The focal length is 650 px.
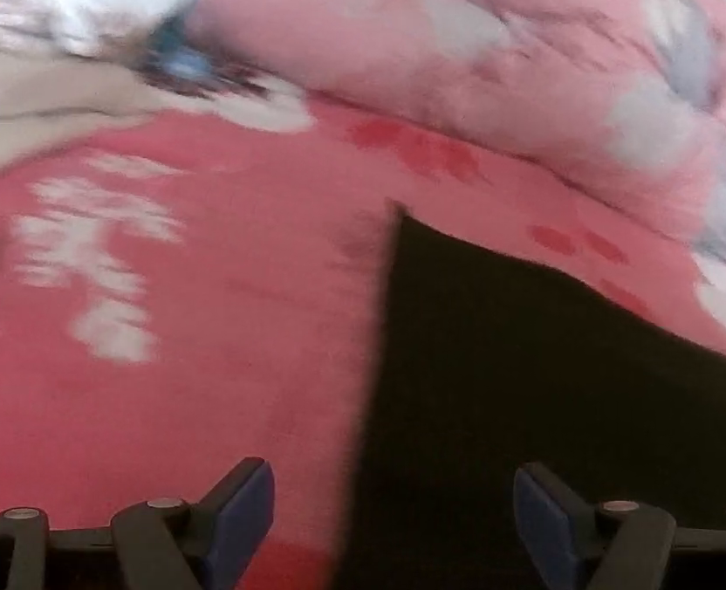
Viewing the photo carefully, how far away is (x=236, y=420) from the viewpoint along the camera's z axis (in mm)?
214

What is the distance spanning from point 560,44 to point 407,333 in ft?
1.22

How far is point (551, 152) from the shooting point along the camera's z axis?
1.866 feet

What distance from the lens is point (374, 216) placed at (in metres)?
0.40

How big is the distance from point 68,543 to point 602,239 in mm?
528

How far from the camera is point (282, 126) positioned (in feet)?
1.56

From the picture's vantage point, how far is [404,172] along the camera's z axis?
49.4 cm

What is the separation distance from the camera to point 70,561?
9.0 cm

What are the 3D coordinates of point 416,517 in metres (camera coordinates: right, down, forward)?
(0.017, 0.072, 0.205)

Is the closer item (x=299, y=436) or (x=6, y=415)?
(x=6, y=415)

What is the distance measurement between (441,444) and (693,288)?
40.9cm

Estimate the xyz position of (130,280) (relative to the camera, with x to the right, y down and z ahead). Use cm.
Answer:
(-9.3, -0.6, 25.2)

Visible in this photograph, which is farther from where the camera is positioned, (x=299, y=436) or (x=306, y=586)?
(x=299, y=436)

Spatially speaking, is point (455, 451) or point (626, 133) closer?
point (455, 451)

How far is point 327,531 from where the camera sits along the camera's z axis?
0.621 ft

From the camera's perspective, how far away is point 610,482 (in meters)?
0.26

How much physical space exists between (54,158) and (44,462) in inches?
7.83

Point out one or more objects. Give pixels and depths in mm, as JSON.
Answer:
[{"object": "pink bed cover", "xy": [216, 305], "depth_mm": 261}, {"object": "pink quilt", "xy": [479, 8], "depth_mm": 540}]
